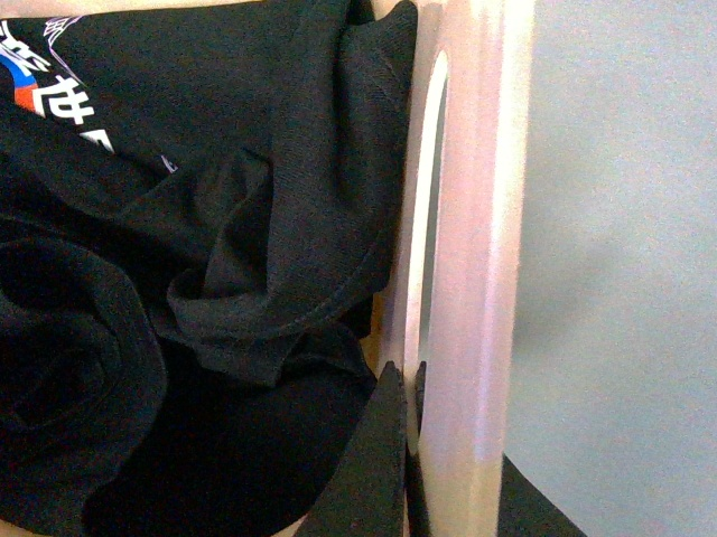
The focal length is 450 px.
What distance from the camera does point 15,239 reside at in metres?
0.18

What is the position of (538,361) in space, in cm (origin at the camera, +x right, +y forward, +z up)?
(11.1, 27.5, -5.5)

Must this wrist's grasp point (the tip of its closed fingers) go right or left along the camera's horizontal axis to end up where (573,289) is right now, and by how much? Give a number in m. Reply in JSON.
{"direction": "right", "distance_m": 0.125}

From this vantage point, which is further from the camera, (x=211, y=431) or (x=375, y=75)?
(x=211, y=431)

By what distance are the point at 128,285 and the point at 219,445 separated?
82mm

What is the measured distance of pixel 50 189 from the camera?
213mm

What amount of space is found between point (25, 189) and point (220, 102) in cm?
11.2

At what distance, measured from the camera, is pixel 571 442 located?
0.901ft

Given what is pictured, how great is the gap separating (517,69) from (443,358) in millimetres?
42

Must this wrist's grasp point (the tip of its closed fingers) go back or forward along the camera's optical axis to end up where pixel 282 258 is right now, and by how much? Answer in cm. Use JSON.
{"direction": "forward", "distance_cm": 2.2}

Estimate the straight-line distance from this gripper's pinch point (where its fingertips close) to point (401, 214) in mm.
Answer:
52

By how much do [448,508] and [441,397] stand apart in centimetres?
1.6

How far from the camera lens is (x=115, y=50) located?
196 millimetres

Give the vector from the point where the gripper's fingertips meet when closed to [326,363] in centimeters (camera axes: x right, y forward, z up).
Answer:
(-2.3, 10.3, -1.8)

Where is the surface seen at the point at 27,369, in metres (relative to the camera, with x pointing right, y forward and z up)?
(-0.142, 0.189, -0.041)

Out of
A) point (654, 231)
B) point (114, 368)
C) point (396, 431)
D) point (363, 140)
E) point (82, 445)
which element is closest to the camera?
point (396, 431)

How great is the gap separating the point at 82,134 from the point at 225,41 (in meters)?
0.12

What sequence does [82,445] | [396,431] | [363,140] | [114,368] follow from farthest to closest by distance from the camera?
1. [114,368]
2. [82,445]
3. [363,140]
4. [396,431]

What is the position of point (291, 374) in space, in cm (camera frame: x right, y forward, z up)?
(-3.2, 21.1, -4.7)

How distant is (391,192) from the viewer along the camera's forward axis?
12.9 cm

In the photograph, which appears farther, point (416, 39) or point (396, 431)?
point (416, 39)

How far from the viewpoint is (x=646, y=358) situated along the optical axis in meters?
0.27

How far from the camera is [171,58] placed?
18.7cm

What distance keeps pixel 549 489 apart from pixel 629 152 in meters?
0.21

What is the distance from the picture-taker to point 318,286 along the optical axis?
12.7cm

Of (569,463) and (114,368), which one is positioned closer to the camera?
(114,368)

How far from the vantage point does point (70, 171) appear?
218 millimetres
